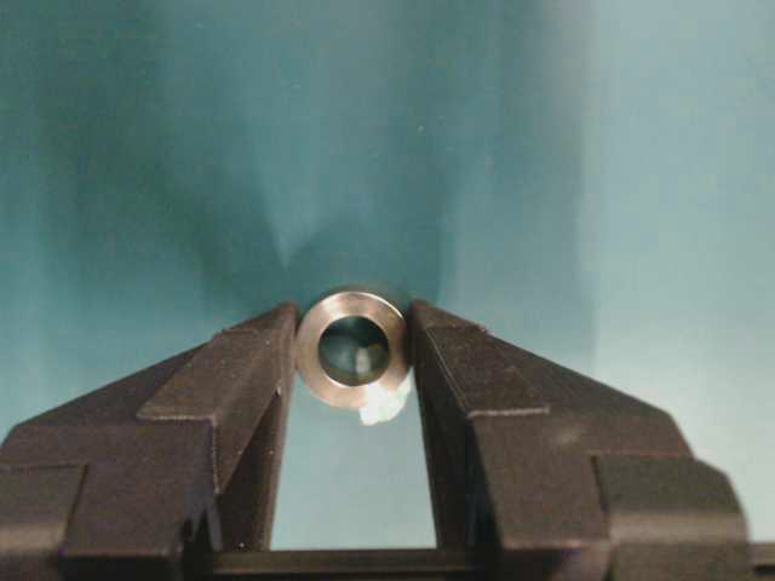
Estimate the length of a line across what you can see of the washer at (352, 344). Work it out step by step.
Physical size ≈ 2.5 cm
Endpoints: (352, 289), (352, 407)
Size in pixels = 407 − 289 = 118 px
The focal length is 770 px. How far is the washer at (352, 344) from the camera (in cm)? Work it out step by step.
Distance from the camera = focal length × physical size ÷ size in pixels = 770 × 2.5 ÷ 118 = 16.3 cm
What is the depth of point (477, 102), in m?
0.162
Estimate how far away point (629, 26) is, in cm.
15.9
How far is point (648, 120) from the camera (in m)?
0.163
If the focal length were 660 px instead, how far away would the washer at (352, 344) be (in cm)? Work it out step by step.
Distance from the camera = focal length × physical size ÷ size in pixels = 660 × 2.5 ÷ 118 = 14.0 cm
